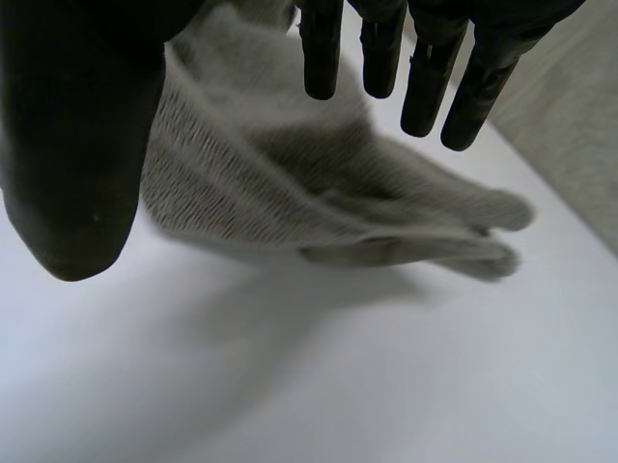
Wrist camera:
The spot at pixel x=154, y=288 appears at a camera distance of 299 mm.
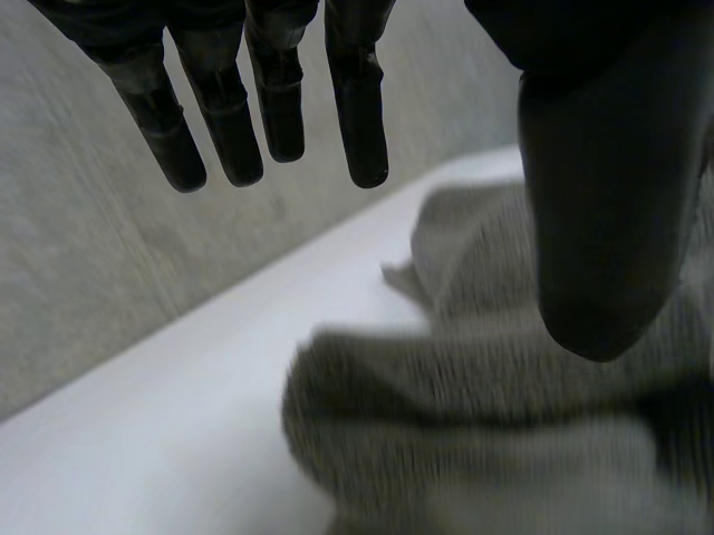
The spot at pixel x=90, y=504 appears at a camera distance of 286 mm.
